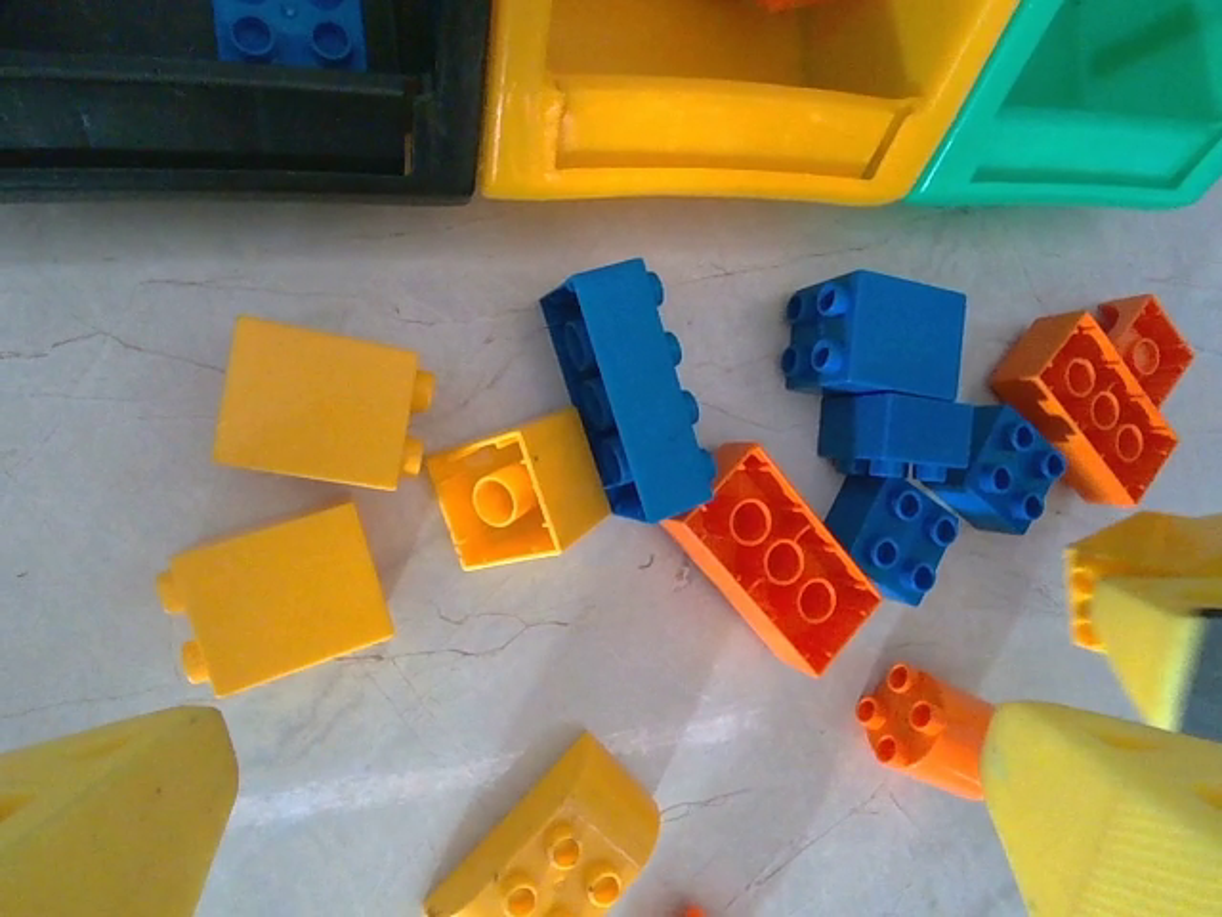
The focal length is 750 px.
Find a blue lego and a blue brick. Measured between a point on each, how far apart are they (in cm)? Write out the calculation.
Blue lego: pixel (627, 388), depth ≈ 18.4 cm
Blue brick: pixel (285, 29), depth ≈ 16.5 cm
Offset in the image plane ≈ 11.0 cm
Depth offset = 18.4 − 16.5 = 1.9 cm
Total distance = √(offset in the image plane² + depth offset²) = √(11.0² + 1.9²) = 11.2 cm
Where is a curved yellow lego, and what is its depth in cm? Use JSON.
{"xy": [556, 841], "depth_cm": 19.0}
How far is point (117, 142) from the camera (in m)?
0.145
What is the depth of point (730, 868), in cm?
23.2
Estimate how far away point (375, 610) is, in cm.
16.4
